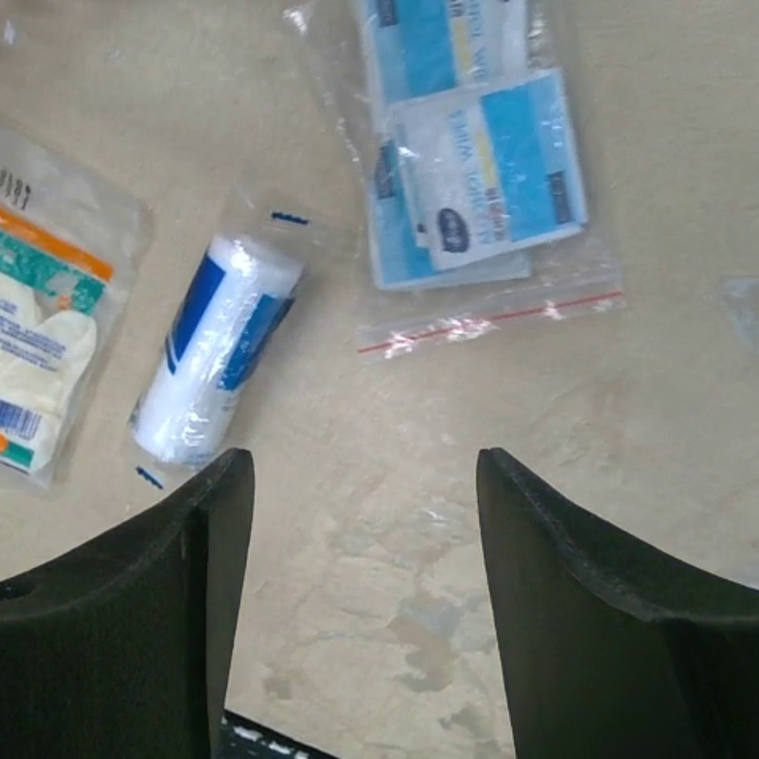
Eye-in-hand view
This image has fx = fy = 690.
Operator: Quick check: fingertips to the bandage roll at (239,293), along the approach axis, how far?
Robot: Approximately 7.8 cm.
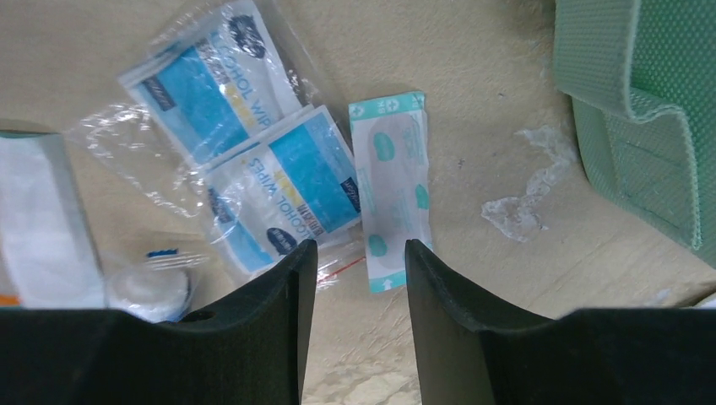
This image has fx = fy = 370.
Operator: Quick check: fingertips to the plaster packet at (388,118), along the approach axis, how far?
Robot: Approximately 3.0 cm.
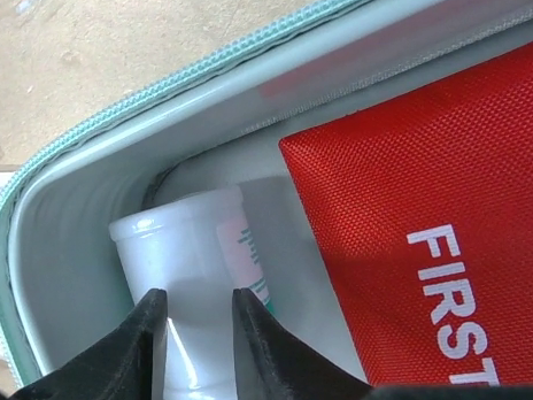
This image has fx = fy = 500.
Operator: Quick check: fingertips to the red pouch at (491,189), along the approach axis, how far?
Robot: Approximately 1.3 cm.
